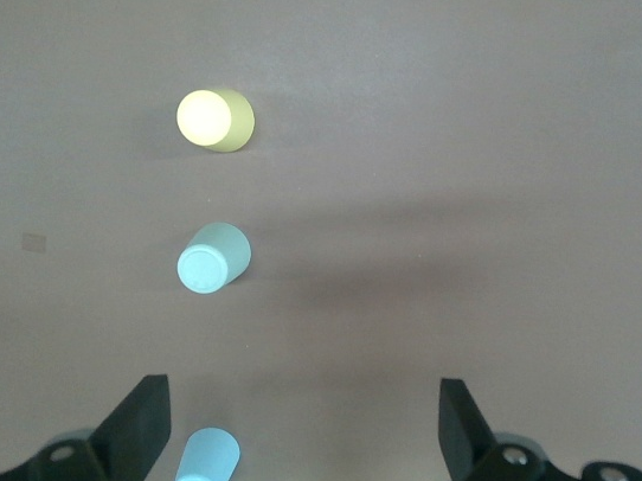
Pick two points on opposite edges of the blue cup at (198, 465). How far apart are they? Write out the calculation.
Actual size ~ 6.4 cm
Edge pixels: (182, 460), (228, 477)
Apparent size = sqrt((228 - 182)**2 + (477 - 460)**2) = 49 px
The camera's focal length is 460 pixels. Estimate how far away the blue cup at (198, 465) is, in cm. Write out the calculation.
Distance from the camera = focal length * actual size / apparent size = 460 * 6.4 / 49 = 60.1 cm
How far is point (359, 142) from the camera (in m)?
0.559
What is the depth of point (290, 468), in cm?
64.4
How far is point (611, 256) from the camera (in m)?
0.584
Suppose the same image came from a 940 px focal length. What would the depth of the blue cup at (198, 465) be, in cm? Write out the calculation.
Distance from the camera = focal length * actual size / apparent size = 940 * 6.4 / 49 = 122.8 cm
